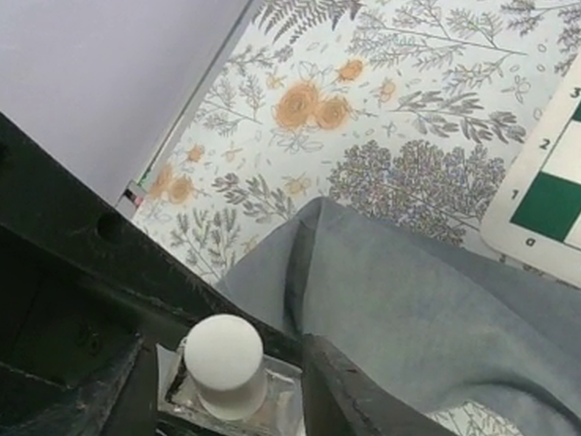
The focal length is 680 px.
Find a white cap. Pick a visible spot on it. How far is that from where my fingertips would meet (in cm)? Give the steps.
Where the fingertips would meet: pixel (227, 352), depth: about 14.9 cm
White cap: pixel (222, 343), depth: about 13.7 cm
Forward = object depth - fingertip depth = 13.7 - 14.9 = -1.2 cm
Right of the fingertips: about -0.1 cm
Down from the fingertips: about -0.3 cm
Total distance = sqrt(forward^2 + right^2 + down^2) = sqrt((-1.2)^2 + (-0.1)^2 + (-0.3)^2) = 1.2 cm
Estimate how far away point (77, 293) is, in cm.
18.7
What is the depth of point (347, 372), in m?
0.12
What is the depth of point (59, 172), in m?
0.16
